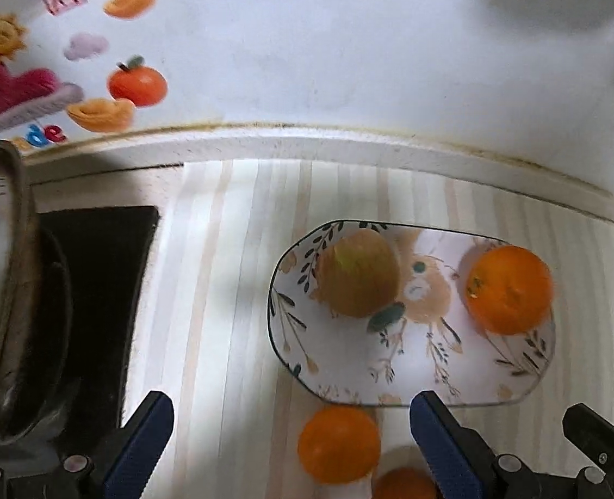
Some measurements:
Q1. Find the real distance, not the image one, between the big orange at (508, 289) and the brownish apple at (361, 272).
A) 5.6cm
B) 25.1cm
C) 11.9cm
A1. C

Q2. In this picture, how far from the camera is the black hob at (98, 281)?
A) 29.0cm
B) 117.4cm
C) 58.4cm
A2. A

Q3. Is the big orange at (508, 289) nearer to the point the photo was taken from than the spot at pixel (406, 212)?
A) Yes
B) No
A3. A

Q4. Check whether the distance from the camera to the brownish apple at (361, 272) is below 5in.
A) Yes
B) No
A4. B

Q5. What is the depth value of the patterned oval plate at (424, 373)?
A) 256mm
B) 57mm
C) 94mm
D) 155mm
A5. A

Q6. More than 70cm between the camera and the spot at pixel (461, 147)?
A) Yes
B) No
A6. B

